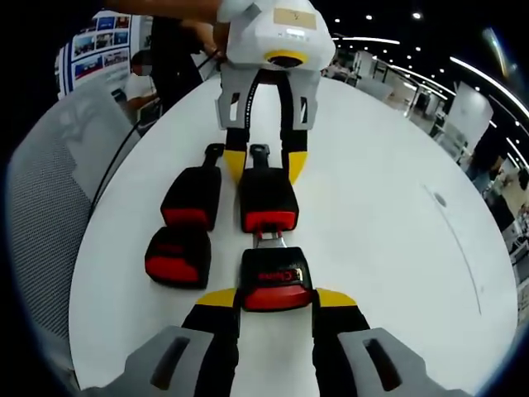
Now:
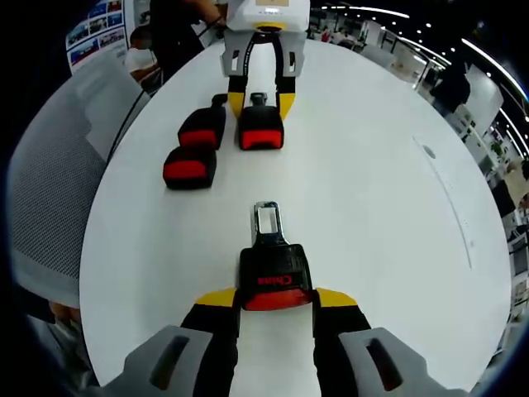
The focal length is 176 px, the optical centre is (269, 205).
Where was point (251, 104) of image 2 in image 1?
[252, 164]
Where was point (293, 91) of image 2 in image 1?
[304, 149]
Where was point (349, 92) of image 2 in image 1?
[356, 137]
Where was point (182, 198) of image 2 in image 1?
[172, 293]
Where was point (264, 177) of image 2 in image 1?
hidden
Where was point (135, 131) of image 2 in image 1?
[119, 181]
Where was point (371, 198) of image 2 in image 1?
[390, 280]
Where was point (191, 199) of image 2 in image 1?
[183, 297]
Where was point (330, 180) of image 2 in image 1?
[348, 268]
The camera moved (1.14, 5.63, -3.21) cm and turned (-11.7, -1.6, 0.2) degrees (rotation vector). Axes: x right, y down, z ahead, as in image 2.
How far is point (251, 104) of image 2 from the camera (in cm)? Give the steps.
Match in image 1: (252, 164)
Lens distortion: too large to triangulate
Estimated depth: about 25.7 cm
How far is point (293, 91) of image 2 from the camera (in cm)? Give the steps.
Match in image 1: (304, 149)
Lens distortion: too large to triangulate
Estimated depth: about 19.2 cm
